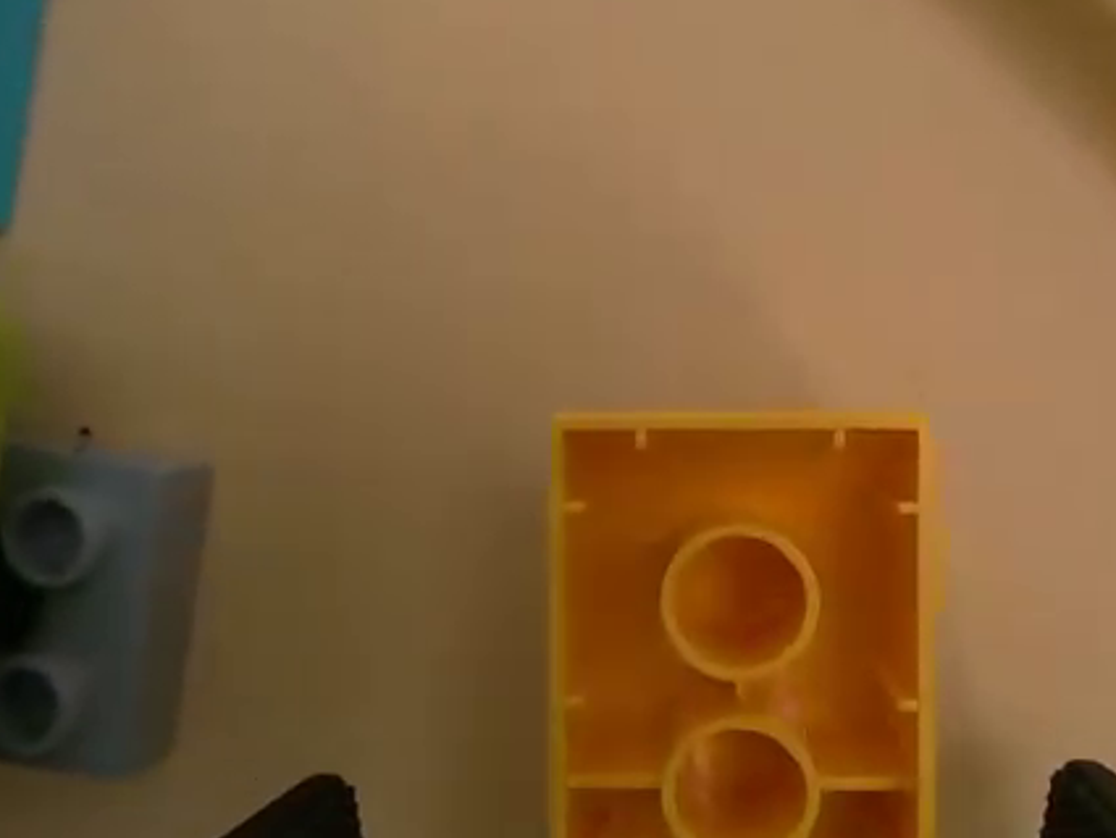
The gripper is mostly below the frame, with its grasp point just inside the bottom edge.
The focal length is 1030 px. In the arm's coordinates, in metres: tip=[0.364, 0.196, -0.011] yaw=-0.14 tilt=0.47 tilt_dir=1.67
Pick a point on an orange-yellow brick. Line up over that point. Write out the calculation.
Orange-yellow brick: pixel (741, 600)
Where the gripper would land: (705, 826)
Gap right in the picture ≈ 0.004 m
Gap up in the picture ≈ 0.022 m
Picture right, in the arm's axes = (cos(yaw), sin(yaw)) = (cos(-0.14), sin(-0.14)) = (0.990, -0.140)
Picture up, in the arm's axes = (-sin(yaw), cos(yaw)) = (0.140, 0.990)
Move = gap right * picture right + gap up * picture up = 0.004 * (0.990, -0.140) + 0.022 * (0.140, 0.990) = (0.007, 0.021) m
Target = tip + move = (0.364, 0.196) + (0.007, 0.021) = (0.371, 0.217) m
Length of the move = sqrt(0.007^2 + 0.021^2) = 0.022 m
Already lined up (within 0.02 m)? 0.022 >= 0.02, so no
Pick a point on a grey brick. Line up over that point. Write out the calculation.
Grey brick: pixel (119, 600)
Where the gripper would land: (705, 826)
Gap right in the picture ≈ -0.060 m
Gap up in the picture ≈ 0.020 m
Picture right, in the arm's axes = (cos(yaw), sin(yaw)) = (cos(-0.14), sin(-0.14)) = (0.990, -0.140)
Picture up, in the arm's axes = (-sin(yaw), cos(yaw)) = (0.140, 0.990)
Move = gap right * picture right + gap up * picture up = -0.060 * (0.990, -0.140) + 0.020 * (0.140, 0.990) = (-0.057, 0.028) m
Target = tip + move = (0.364, 0.196) + (-0.057, 0.028) = (0.307, 0.224) m
Length of the move = sqrt((-0.057)^2 + 0.028^2) = 0.064 m
Already lined up (within 0.02 m)? 0.064 >= 0.02, so no
